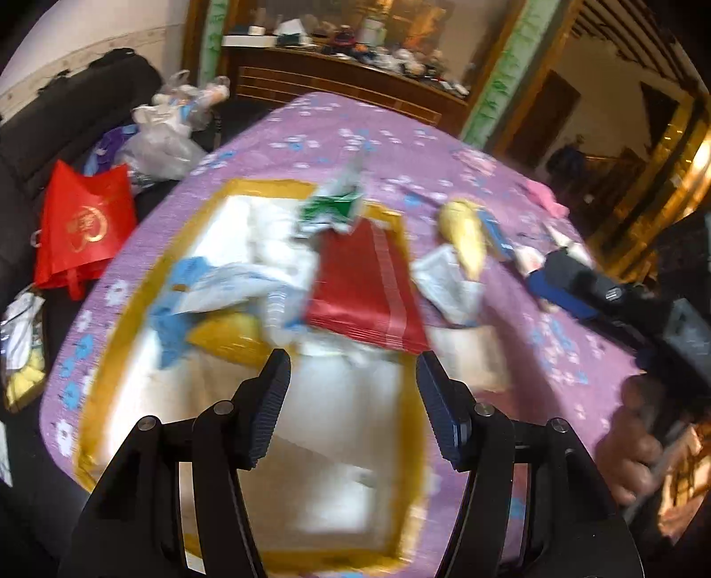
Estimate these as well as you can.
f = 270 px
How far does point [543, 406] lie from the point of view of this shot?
22 cm
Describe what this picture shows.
A black gripper reaches over a yellow-rimmed white tray of assorted packets and bags on a purple floral tablecloth, with a dark sofa on the left and a hand holding another black device on the right.
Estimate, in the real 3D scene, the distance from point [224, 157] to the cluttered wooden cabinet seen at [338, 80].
98 cm
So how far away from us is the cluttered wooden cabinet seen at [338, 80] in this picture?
93 cm
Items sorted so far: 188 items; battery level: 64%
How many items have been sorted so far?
188 items have been sorted so far.
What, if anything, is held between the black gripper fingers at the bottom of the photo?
Nothing
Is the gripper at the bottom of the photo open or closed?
The gripper is open.
